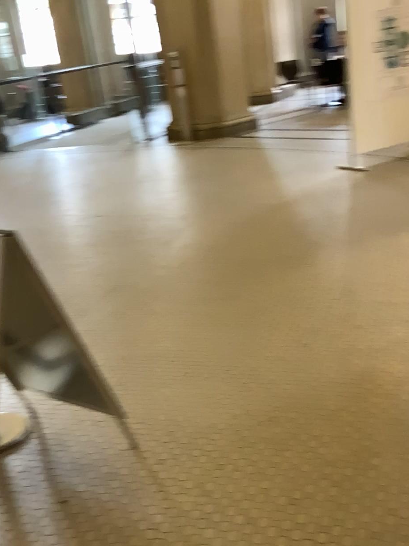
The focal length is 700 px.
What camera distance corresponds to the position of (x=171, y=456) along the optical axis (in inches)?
106

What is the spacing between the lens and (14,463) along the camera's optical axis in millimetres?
2736

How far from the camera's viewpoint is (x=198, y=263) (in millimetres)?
4903

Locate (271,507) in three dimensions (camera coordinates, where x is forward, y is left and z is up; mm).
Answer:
(2322, -224, -783)

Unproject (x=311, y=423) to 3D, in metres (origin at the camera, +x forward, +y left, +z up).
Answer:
(2.78, -0.43, -0.60)

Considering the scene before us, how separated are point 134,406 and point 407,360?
4.13 ft

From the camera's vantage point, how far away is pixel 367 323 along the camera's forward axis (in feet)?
11.9

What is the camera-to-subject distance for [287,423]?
281 centimetres

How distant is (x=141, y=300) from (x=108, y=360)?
798 millimetres

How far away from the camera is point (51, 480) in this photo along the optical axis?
2.62 m

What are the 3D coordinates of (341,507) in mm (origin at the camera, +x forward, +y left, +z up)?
(2275, -450, -768)

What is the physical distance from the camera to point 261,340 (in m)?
3.60

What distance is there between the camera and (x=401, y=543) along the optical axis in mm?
2075

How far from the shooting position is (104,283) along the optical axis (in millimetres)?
4695
